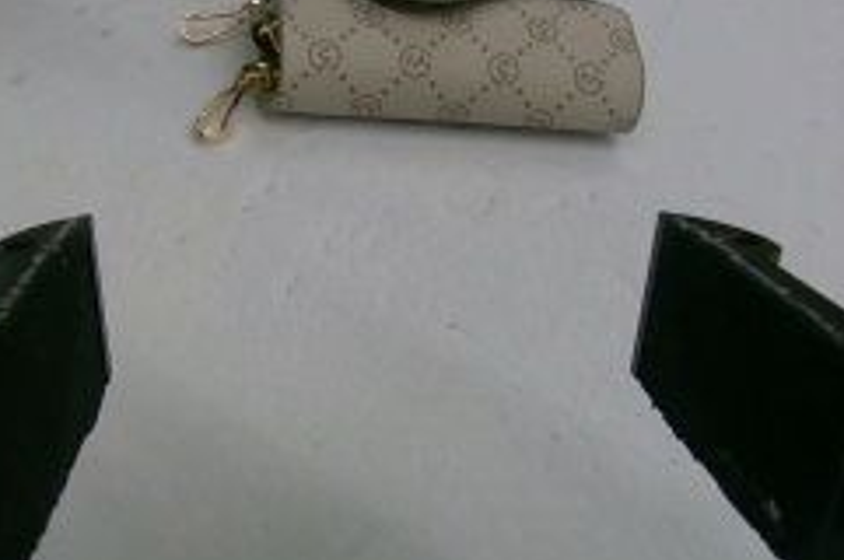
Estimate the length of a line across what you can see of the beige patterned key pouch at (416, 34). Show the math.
Actual size ≈ 12.8 cm
Edges: (187, 39), (632, 31)
Size in the image = √((632 - 187)² + (39 - 31)²) = 445 px
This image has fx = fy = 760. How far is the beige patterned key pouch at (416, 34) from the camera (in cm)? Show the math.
Depth = focal length × actual size / size in the image = 760 × 12.8 / 445 = 21.9 cm
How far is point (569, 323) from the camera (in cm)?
17.6
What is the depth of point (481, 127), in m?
0.217
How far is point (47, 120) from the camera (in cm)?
20.0
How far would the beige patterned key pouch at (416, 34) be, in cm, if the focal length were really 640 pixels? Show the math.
Depth = focal length × actual size / size in the image = 640 × 12.8 / 445 = 18.4 cm
